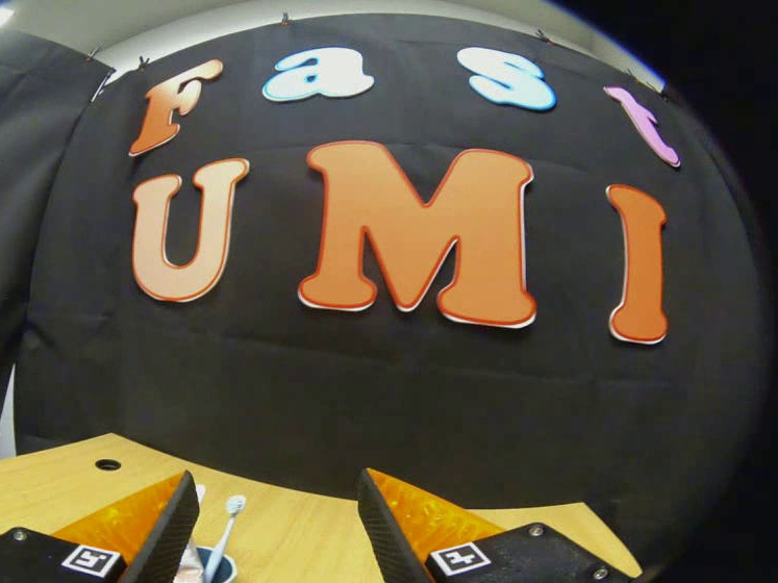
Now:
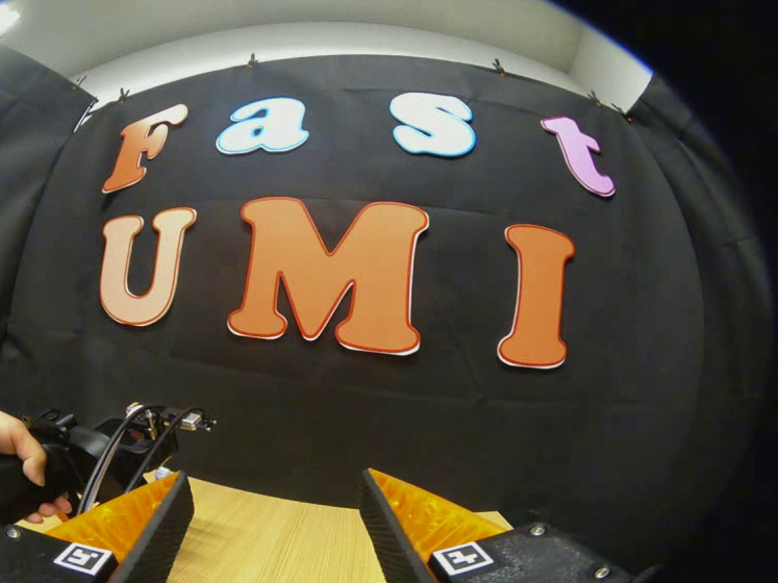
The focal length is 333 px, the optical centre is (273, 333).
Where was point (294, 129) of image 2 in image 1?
[355, 75]
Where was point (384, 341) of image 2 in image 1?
[496, 311]
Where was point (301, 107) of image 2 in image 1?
[357, 55]
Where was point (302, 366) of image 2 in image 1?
[393, 345]
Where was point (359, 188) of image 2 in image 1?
[447, 134]
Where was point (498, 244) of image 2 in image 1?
[599, 204]
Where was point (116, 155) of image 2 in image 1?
[142, 117]
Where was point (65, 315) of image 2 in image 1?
[92, 295]
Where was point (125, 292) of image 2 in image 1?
[163, 262]
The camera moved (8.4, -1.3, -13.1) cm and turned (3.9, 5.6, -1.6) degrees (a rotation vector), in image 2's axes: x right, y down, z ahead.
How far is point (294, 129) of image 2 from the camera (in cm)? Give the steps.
In image 1: (355, 75)
Lens distortion: too large to triangulate
Depth ≈ 66.2 cm
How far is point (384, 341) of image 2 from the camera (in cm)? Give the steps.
In image 1: (496, 311)
Lens distortion: too large to triangulate
Depth ≈ 55.2 cm
